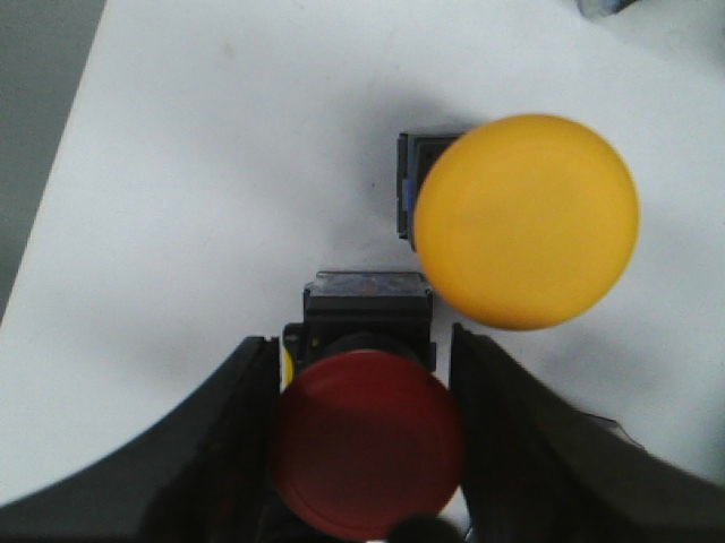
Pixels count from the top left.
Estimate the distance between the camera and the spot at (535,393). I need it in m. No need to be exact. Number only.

0.09

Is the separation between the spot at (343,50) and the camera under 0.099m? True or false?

False

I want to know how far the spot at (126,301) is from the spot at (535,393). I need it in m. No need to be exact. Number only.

0.13

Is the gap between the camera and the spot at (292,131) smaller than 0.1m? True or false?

False

